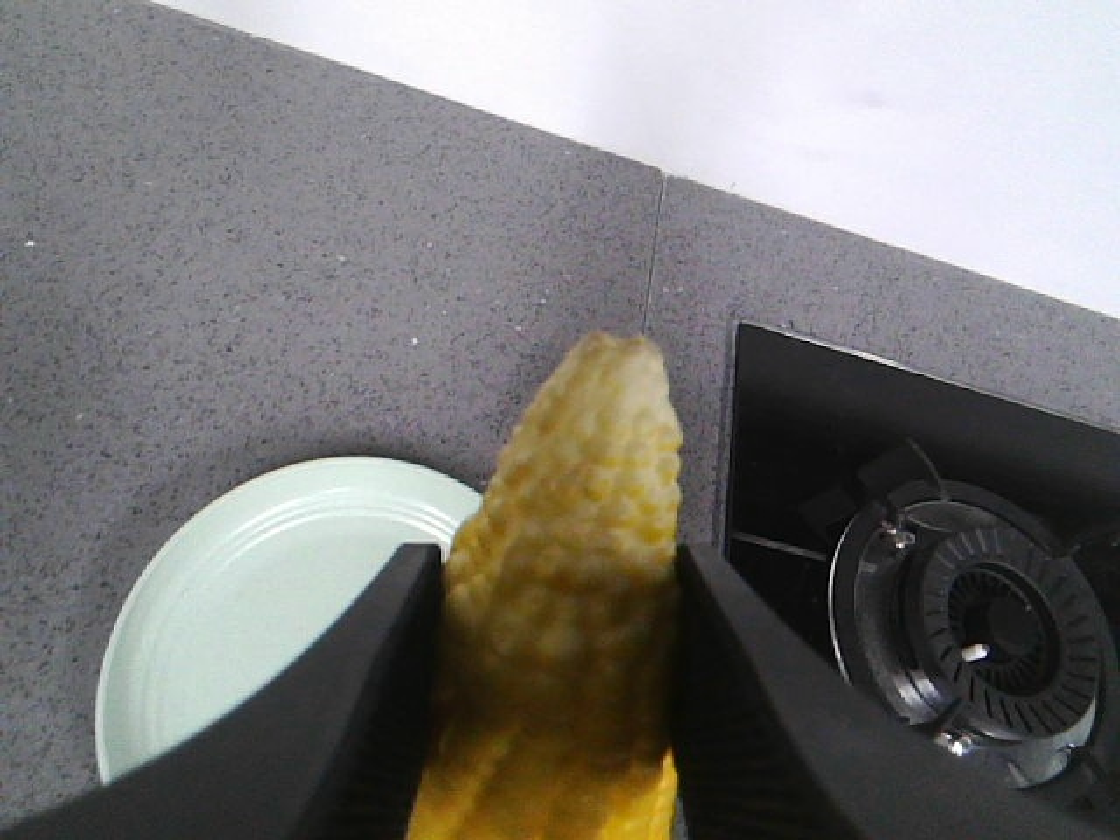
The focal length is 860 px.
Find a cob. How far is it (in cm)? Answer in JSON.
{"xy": [550, 742], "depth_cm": 10.2}
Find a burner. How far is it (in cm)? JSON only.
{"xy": [966, 622], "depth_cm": 45.5}
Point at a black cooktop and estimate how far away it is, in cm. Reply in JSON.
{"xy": [923, 524], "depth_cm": 49.2}
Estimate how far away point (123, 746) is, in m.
0.342
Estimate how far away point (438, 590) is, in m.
0.109
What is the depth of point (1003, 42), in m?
0.467
